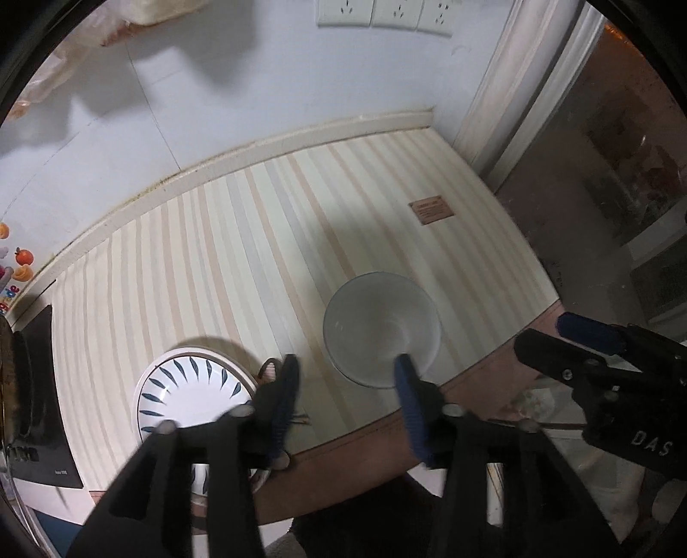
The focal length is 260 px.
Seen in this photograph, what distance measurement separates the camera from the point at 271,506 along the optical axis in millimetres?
238

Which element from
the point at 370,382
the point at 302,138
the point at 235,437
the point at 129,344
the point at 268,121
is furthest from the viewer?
the point at 302,138

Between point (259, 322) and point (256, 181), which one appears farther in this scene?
point (256, 181)

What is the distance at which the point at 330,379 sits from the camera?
0.308m

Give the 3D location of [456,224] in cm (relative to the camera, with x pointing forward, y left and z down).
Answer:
(41.1, -18.1, -11.1)

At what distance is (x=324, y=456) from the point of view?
10.70 inches

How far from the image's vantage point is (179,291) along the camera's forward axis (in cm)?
33.0

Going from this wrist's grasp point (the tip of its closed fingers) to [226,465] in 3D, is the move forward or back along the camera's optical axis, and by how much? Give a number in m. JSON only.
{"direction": "back", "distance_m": 0.079}

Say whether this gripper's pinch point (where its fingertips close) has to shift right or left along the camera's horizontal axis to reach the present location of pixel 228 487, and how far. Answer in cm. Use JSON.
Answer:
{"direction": "left", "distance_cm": 2.8}

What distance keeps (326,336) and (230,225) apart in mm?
257

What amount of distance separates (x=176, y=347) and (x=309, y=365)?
0.188m

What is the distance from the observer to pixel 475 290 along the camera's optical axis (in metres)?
0.369

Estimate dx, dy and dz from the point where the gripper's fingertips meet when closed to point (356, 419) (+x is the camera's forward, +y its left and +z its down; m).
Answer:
(0.162, -0.009, 0.119)

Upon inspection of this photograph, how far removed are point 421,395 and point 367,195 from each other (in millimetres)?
384

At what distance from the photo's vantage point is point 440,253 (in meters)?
0.387

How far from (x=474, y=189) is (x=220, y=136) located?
47.2 cm

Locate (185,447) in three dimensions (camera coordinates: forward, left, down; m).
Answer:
(0.061, 0.051, 0.049)

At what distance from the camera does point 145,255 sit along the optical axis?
345 millimetres

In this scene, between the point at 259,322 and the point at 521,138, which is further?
the point at 521,138

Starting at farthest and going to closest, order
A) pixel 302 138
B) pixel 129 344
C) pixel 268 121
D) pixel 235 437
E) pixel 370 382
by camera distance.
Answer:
pixel 302 138
pixel 268 121
pixel 129 344
pixel 370 382
pixel 235 437

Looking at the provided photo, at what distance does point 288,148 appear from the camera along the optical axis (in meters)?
0.430

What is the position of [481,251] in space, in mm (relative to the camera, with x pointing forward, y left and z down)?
(397, -220, -64)

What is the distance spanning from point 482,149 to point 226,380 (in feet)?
1.992

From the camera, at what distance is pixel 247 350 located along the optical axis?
311 millimetres

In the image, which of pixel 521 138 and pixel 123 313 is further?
pixel 521 138

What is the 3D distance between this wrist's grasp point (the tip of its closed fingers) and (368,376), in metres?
0.121

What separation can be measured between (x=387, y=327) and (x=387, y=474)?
0.189 meters
